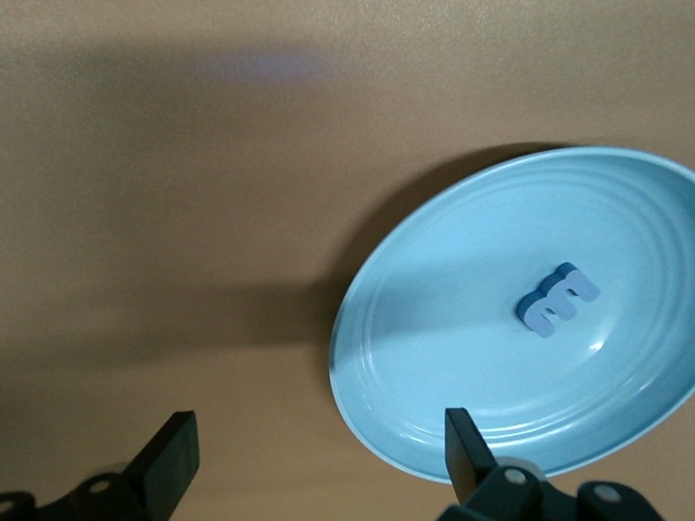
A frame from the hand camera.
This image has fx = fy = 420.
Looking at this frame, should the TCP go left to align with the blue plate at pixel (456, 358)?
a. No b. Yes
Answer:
a
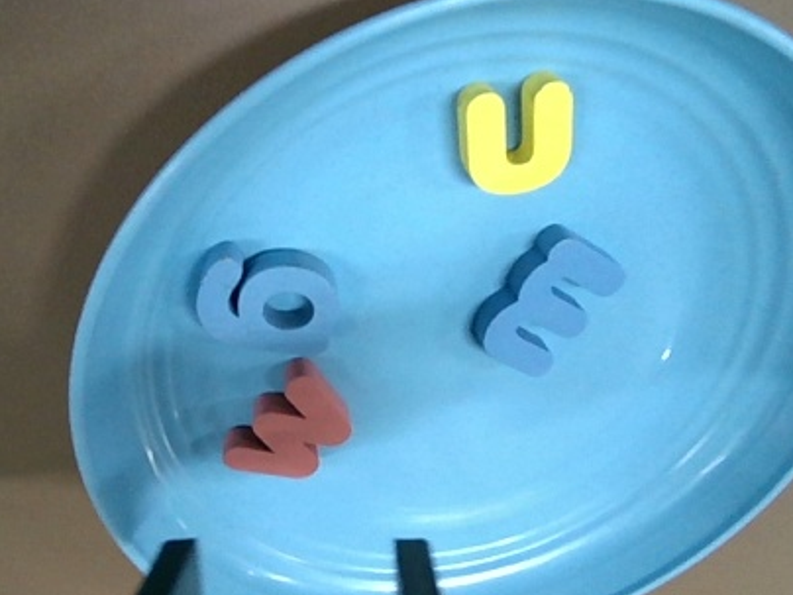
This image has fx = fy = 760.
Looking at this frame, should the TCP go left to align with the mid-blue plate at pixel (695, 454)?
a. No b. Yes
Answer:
a
